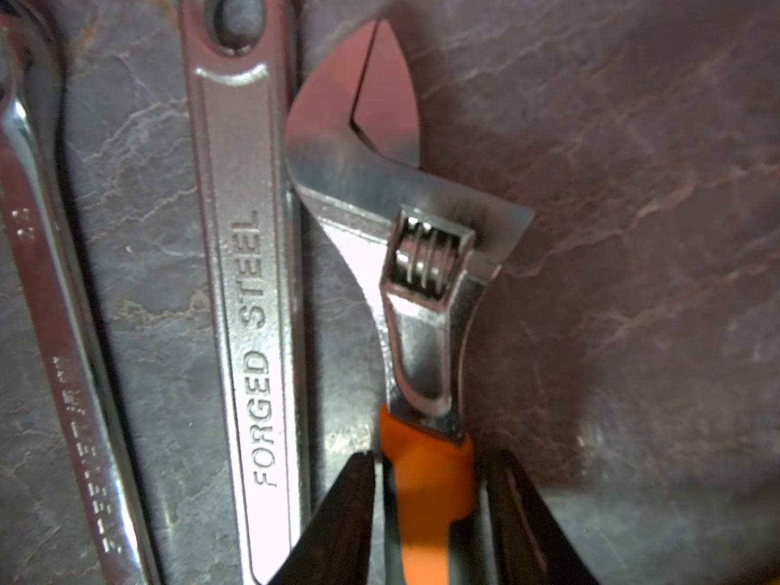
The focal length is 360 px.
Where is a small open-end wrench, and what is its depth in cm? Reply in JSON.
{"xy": [236, 27], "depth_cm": 8.8}
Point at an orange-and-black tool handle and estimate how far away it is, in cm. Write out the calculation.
Pixel: (427, 465)
Endpoints: (384, 502), (475, 498)
Apparent span = sqrt((475 - 384)^2 + (502 - 498)^2) = 91 px
Real span: about 2.3 cm
Distance = focal length * real span / apparent span = 360 * 2.3 / 91 = 9.1 cm
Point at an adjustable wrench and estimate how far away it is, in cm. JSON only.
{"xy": [423, 237], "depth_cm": 8.1}
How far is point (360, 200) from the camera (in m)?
0.079
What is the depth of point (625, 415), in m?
0.091
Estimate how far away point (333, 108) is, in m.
0.077
